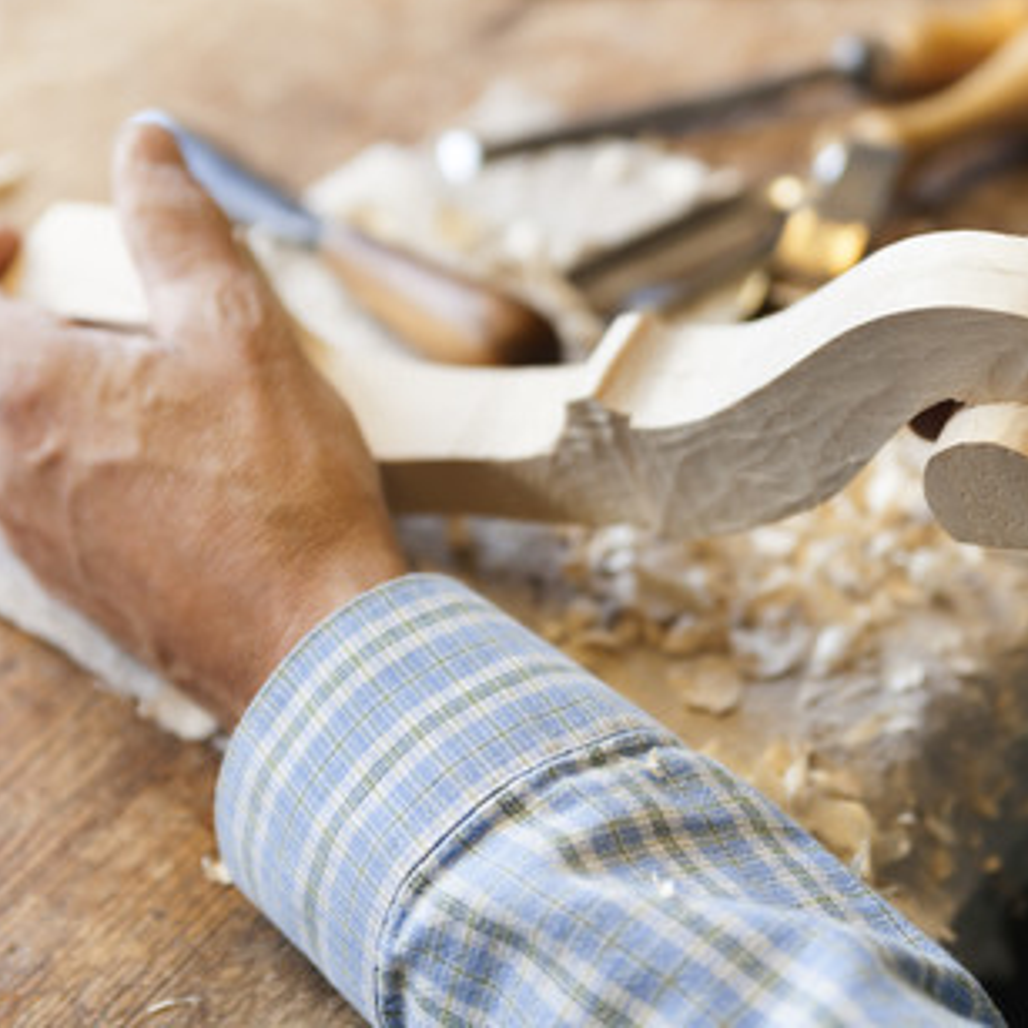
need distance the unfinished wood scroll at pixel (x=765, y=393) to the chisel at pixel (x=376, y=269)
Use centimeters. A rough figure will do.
roughly 13 cm
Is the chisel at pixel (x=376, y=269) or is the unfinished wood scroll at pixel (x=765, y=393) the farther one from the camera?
the chisel
